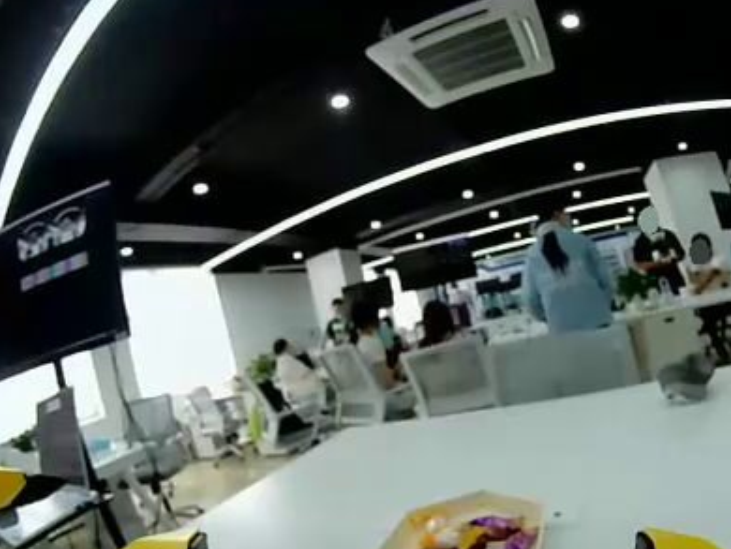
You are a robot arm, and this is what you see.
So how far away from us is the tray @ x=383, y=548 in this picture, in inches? 15.6 inches
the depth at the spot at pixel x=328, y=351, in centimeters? 244.2 centimeters
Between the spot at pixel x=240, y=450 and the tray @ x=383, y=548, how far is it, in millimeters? 4355 millimeters
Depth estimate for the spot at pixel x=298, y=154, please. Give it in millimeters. 3711 millimeters
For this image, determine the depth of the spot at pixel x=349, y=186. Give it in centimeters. 469.8 centimeters
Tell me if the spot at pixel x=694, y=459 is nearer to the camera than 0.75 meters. Yep
